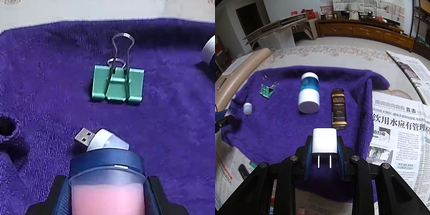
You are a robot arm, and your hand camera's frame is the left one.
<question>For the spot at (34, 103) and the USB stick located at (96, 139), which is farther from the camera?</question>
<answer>the spot at (34, 103)</answer>
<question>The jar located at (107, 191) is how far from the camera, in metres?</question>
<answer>0.105 m</answer>
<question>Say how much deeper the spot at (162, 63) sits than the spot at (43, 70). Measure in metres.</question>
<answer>0.035 m</answer>
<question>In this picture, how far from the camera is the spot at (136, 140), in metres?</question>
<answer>0.187 m</answer>
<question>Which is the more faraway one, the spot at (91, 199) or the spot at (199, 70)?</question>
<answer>the spot at (199, 70)</answer>
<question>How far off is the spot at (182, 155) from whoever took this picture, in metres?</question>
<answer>0.182 m</answer>
